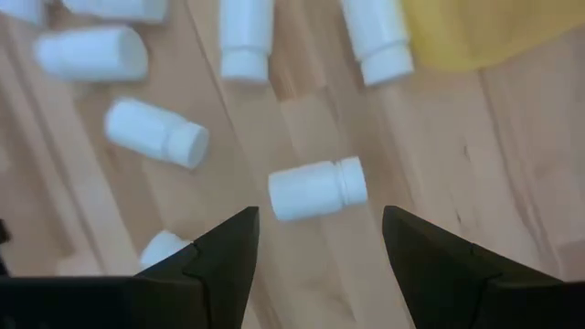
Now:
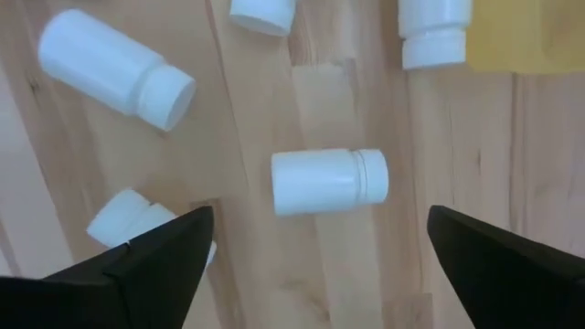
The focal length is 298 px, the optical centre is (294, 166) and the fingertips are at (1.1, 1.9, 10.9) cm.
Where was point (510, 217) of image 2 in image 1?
[516, 201]
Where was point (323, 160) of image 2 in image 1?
[307, 172]
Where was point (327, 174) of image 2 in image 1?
[311, 183]
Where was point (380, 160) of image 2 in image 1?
[356, 166]
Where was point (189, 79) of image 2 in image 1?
[200, 128]
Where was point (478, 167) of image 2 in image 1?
[466, 157]
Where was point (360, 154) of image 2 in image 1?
[340, 163]
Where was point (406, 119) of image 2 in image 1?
[384, 126]
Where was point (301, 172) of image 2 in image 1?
[290, 185]
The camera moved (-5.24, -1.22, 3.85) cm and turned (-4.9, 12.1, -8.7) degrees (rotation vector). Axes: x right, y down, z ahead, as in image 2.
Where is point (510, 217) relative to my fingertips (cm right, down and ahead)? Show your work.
Same point in image 1: (516, 201)
Lens distortion: small
Corrected for the turn = (516, 201) rotated by (4.9, -12.1, 8.7) degrees = (424, 197)
Disparity in x = 424 - 510 = -86 px
Pixels from centre = 424 - 294 = 130 px
Depth = (focal length * move right - pixels from centre * move ahead) / disparity = (298 * (-5.24) - 130 * 3.85) / (-86) = (-1561.52 - 500.5) / (-86) = -2062.02 / (-86) = 24.0 cm
Right of the camera ~ 17.7 cm
Down from the camera ~ 4.2 cm
From the fingertips = (right, down, depth) - fingertips = (17.7, 4.2, 24.0) - (1.1, 1.9, 10.9) = (16.6, 2.3, 13.1) cm
If I closed now, would that point be between the fingertips? no
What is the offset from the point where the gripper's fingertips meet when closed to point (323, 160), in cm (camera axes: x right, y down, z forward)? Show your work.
Same point in image 1: (307, 172)
Lens distortion: small
Corrected for the turn = (307, 172) rotated by (4.9, -12.1, 8.7) degrees = (245, 143)
Disparity in x = 245 - 323 = -78 px
Pixels from centre = 245 - 294 = -49 px
Depth = (focal length * move right - pixels from centre * move ahead) / disparity = (298 * (-5.24) - (-49) * 3.85) / (-78) = (-1561.52 - (-188.65)) / (-78) = -1372.87 / (-78) = 17.6 cm
Right of the camera = (x - centre x) * depth / focal length = (323 - 294) * 17.6 / 298 = 1.7 cm
Down from the camera = (y - centre y) * depth / focal length = (160 - 166) * 17.6 / 298 = -0.4 cm
From the fingertips = (right, down, depth) - fingertips = (1.7, -0.4, 17.6) - (1.1, 1.9, 10.9) = (0.6, -2.3, 6.7) cm
If I closed now, would that point be between the fingertips? no
